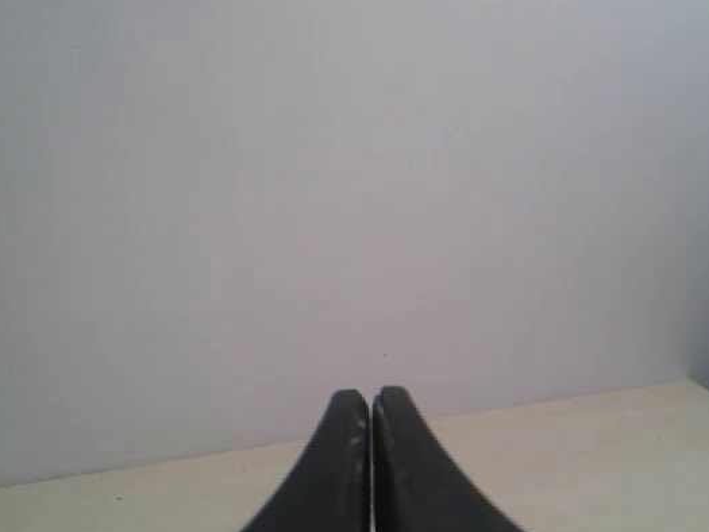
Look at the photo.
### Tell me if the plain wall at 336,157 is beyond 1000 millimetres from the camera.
no

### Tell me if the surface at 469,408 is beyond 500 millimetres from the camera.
yes

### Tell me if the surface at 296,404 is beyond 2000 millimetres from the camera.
no

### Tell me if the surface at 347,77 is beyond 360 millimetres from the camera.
yes

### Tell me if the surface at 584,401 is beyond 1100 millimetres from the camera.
no

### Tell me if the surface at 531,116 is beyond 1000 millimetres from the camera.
no

